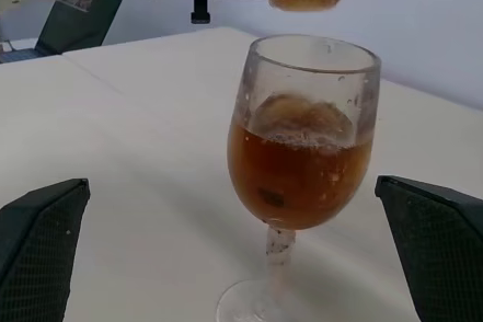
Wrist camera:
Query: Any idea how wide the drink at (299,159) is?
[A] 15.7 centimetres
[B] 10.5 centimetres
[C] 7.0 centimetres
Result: C
